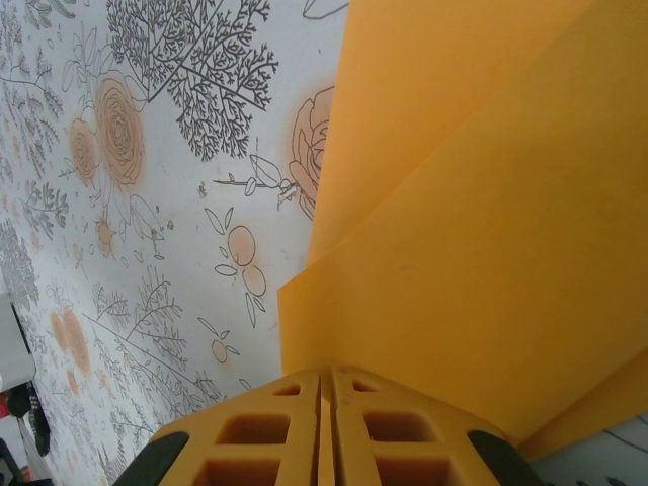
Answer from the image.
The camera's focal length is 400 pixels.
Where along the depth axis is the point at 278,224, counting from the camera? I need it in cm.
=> 9.7 centimeters
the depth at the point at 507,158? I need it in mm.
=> 55 millimeters
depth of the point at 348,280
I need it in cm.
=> 7.9 centimeters
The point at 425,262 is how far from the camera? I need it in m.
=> 0.067 meters
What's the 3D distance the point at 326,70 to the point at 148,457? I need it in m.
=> 0.073 meters
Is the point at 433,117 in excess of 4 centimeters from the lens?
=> yes
